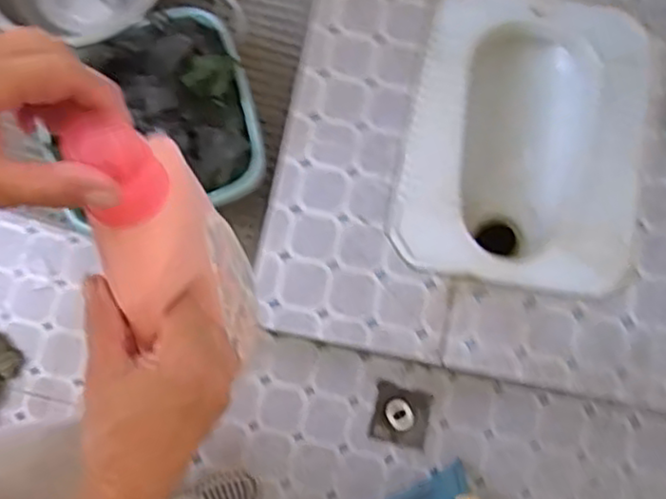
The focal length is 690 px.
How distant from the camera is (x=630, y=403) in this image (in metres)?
1.023

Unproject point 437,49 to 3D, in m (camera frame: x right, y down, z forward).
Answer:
(0.175, -0.334, 1.155)

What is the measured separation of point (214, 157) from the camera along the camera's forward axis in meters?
1.082

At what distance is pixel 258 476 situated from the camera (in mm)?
1121

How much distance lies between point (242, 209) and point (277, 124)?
17.3 centimetres

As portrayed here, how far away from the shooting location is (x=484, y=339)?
103.4 centimetres

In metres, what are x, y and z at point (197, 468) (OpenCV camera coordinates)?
(-0.222, 0.357, 1.132)

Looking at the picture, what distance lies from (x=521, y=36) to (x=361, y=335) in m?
0.569

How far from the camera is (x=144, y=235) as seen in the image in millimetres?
399

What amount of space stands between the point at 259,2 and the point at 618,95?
64.4 centimetres

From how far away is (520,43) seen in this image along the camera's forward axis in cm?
115.4

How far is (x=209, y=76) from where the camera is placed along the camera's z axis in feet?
3.496

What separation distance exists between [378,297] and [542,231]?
0.312 meters

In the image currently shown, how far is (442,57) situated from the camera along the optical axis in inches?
45.35

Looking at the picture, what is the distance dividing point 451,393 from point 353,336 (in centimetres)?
21.2

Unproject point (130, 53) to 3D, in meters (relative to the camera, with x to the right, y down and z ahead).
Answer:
(-0.323, -0.313, 1.117)

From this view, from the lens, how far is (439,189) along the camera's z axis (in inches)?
42.99

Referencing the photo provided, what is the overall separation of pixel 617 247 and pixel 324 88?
51.8cm
